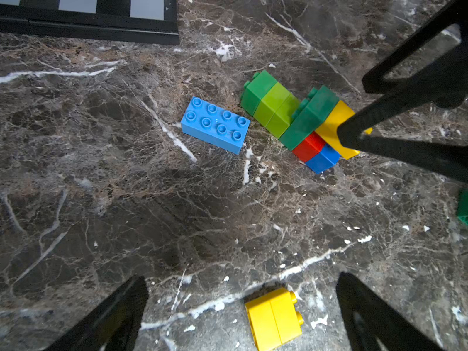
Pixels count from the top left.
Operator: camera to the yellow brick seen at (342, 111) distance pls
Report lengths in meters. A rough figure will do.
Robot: 0.17 m from the camera.
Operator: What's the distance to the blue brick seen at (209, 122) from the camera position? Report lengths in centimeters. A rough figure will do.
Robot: About 19 cm from the camera.
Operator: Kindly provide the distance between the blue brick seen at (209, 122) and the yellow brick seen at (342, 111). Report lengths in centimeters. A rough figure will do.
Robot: 12 cm
